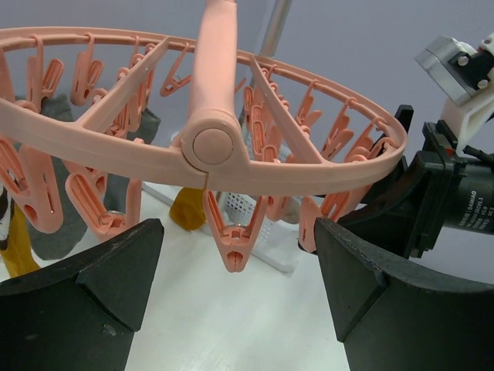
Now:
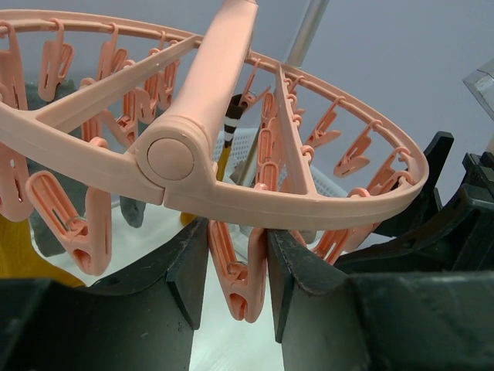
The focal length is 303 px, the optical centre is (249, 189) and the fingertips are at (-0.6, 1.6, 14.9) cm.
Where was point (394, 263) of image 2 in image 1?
[370, 223]
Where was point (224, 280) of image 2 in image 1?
[222, 242]
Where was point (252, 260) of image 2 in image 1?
[257, 222]
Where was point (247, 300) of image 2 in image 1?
[243, 254]
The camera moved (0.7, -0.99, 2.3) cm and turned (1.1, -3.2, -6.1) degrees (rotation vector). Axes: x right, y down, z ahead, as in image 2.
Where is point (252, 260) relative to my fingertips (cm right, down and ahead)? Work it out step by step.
Same point in image 1: (257, 222)
Lens distortion: small
With the camera's turn undone = (257, 222) rotated by (-1.1, 3.2, 6.1) degrees = (270, 230)
Parallax in y = 230 - 260 = -30 px
Pixels from centre = 230 - 189 = 41 px
Depth = (focal length · move down - pixels from centre · move ahead) / parallax = (303 · (-0.99) - 41 · 2.3) / (-30) = (-299.97 - 94.3) / (-30) = -394.27 / (-30) = 13.1 cm
Right of the camera = (x - centre x) · depth / focal length = (252 - 249) · 13.1 / 303 = 0.1 cm
Down from the camera = (y - centre y) · depth / focal length = (260 - 189) · 13.1 / 303 = 3.1 cm
From the fingertips = (right, down, depth) - fingertips = (0.1, 3.1, 13.1) - (-0.6, 1.6, 14.9) = (0.7, 1.5, -1.8) cm
Between the fingers? yes
